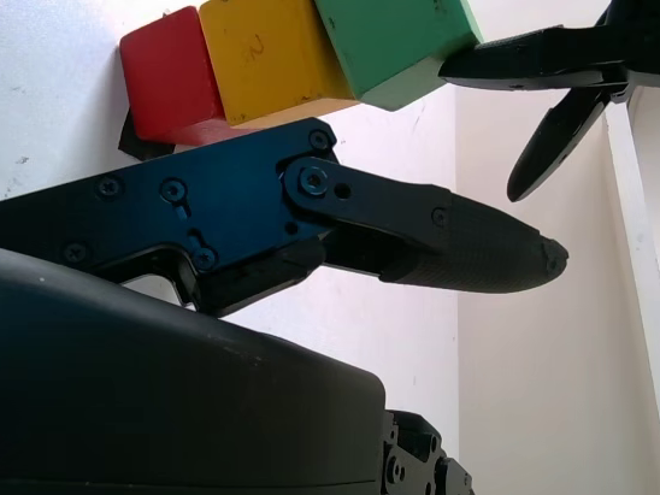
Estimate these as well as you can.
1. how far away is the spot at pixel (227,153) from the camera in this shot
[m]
Looks like 0.086 metres.
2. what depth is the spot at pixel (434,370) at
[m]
Somewhere near 0.565 metres.
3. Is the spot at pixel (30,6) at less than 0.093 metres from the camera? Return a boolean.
False
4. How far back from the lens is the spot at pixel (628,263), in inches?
It's 25.0 inches away.
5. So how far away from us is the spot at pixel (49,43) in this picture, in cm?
Somewhere near 19.3 centimetres.
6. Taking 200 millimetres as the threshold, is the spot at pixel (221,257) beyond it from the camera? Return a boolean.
False
